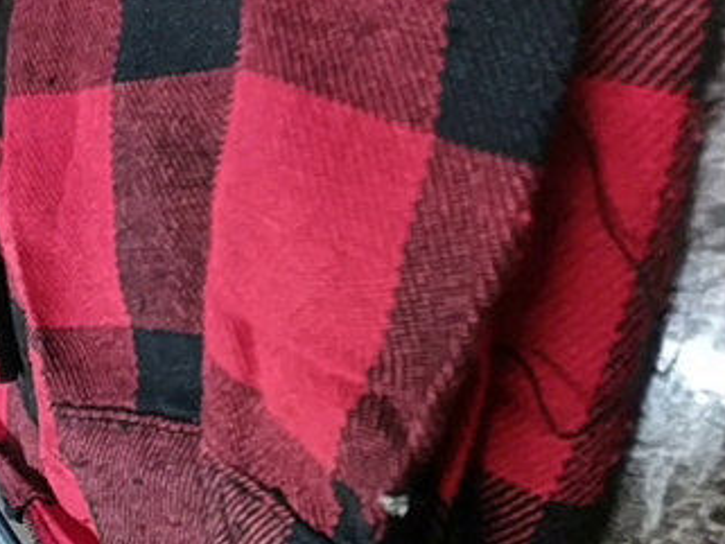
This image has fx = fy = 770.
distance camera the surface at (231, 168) around 79 mm
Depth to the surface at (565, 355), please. around 65 mm
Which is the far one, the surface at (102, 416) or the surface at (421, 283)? the surface at (102, 416)
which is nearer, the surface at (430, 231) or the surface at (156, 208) the surface at (430, 231)
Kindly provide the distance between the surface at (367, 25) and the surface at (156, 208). around 46 mm
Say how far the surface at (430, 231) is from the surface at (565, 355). around 16 mm
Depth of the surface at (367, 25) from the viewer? around 66 mm
